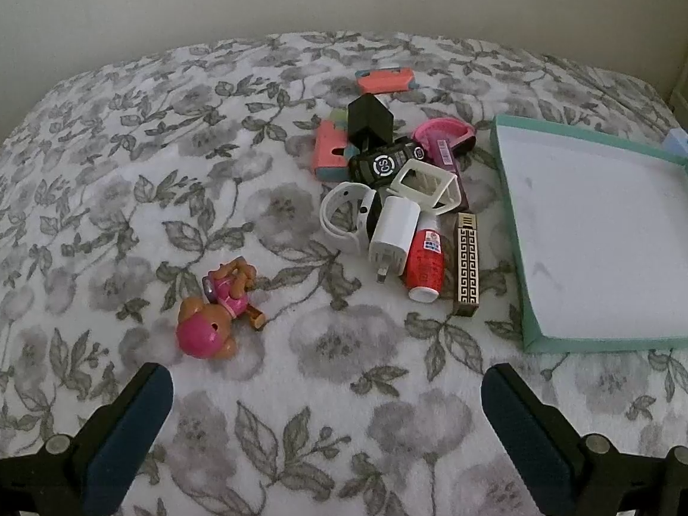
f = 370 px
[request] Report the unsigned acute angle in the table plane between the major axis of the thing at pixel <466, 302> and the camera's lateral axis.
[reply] around 80°
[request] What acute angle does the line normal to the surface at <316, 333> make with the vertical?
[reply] around 0°
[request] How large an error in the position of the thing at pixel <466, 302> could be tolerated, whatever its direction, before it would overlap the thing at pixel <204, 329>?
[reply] around 13.3 centimetres
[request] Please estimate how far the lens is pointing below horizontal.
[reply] around 58°
